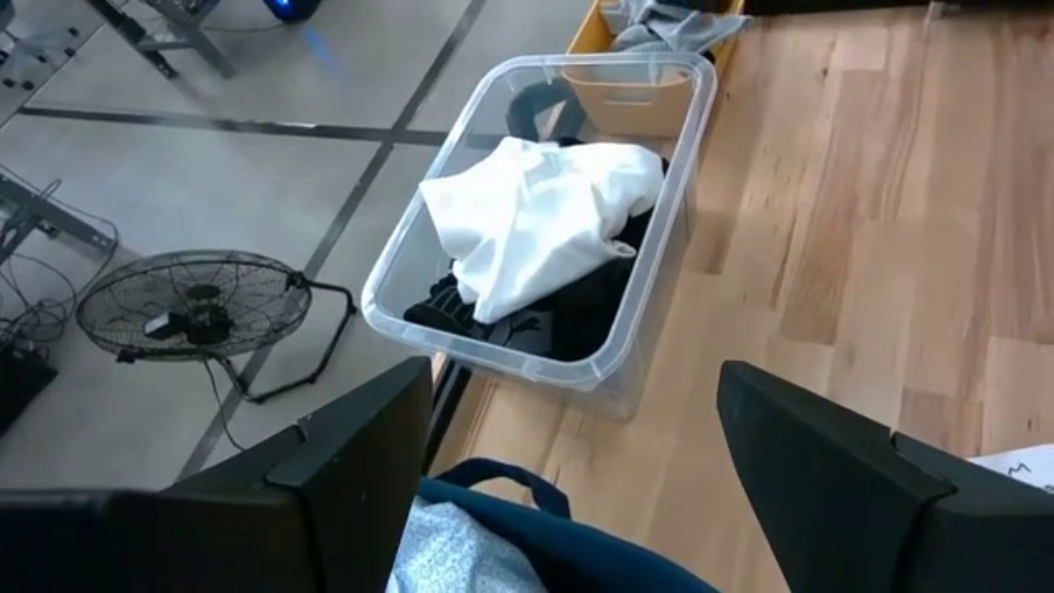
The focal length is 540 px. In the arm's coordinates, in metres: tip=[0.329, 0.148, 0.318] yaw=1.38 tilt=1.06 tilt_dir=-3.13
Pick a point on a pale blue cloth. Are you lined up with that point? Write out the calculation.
Pale blue cloth: at (470, 552)
Spot straight below the gripper: (682, 572)
Offset right in the picture ≈ -0.107 m
Offset up in the picture ≈ 0.018 m
Picture right, in the arm's axes = (cos(yaw), sin(yaw)) = (cos(1.38), sin(1.38)) = (0.190, 0.982)
Picture up, in the arm's axes = (-sin(yaw), cos(yaw)) = (-0.982, 0.190)
Move = offset right * picture right + offset up * picture up = -0.107 * (0.190, 0.982) + 0.018 * (-0.982, 0.190) = (-0.038, -0.102) m
New position = tip + move = (0.329, 0.148) + (-0.038, -0.102) = (0.291, 0.046) m
Length of the move = sqrt((-0.038)^2 + (-0.102)^2) = 0.109 m
Lined up (within 0.02 m)? 0.109 >= 0.02, so no
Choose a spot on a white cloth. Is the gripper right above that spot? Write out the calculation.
White cloth: at (536, 216)
Spot straight below the gripper: (682, 572)
Offset right in the picture ≈ -0.053 m
Offset up in the picture ≈ 0.207 m
Picture right, in the arm's axes = (cos(yaw), sin(yaw)) = (cos(1.38), sin(1.38)) = (0.190, 0.982)
Picture up, in the arm's axes = (-sin(yaw), cos(yaw)) = (-0.982, 0.190)
Move = offset right * picture right + offset up * picture up = -0.053 * (0.190, 0.982) + 0.207 * (-0.982, 0.190) = (-0.213, -0.013) m
New position = tip + move = (0.329, 0.148) + (-0.213, -0.013) = (0.116, 0.135) m
Length of the move = sqrt((-0.213)^2 + (-0.013)^2) = 0.213 m
Lined up (within 0.02 m)? 0.213 >= 0.02, so no
